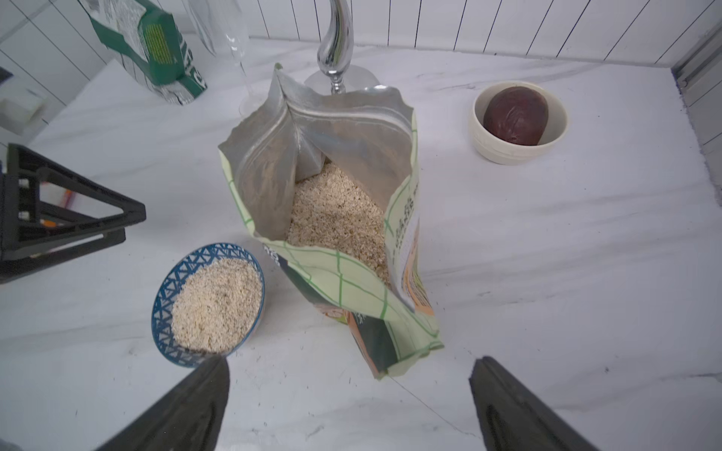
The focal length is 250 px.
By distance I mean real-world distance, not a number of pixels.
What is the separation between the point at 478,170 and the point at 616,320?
21.9 cm

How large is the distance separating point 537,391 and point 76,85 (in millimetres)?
937

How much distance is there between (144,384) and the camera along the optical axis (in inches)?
10.99

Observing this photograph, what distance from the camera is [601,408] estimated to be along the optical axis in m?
0.24

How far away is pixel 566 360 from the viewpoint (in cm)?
25.7

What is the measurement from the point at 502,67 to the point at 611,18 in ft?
0.51

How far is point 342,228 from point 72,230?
0.24 m

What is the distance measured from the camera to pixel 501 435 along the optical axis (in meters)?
0.08

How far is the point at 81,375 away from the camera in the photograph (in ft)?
0.94

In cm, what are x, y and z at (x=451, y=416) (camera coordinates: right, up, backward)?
(9.7, -17.3, -24.5)

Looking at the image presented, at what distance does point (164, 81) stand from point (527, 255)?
629mm

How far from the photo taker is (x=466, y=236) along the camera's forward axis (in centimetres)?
32.4

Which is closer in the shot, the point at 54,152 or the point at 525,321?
the point at 525,321

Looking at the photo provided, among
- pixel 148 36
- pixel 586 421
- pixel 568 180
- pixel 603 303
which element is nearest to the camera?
pixel 586 421

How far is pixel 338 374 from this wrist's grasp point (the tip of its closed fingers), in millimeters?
198

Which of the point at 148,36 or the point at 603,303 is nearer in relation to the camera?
the point at 603,303

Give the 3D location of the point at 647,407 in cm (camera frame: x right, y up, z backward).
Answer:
(27.8, -15.8, -23.7)

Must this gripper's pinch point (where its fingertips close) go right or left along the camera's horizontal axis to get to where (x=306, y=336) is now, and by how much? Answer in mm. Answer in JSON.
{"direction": "left", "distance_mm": 52}

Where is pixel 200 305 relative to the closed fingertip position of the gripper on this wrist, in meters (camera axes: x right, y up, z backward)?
(-0.155, -0.026, -0.164)

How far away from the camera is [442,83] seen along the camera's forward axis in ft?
1.50

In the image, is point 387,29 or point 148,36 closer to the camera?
point 148,36

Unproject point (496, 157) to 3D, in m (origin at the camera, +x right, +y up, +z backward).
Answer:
(0.198, 0.086, -0.342)

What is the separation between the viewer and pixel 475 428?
0.24 meters

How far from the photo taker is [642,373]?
0.25 metres

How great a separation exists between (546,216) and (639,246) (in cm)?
10.0

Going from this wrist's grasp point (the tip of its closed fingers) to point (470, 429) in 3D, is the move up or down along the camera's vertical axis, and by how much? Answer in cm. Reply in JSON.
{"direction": "down", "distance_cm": 13.0}

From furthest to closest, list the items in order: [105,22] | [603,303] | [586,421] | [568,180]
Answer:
[105,22] → [568,180] → [603,303] → [586,421]
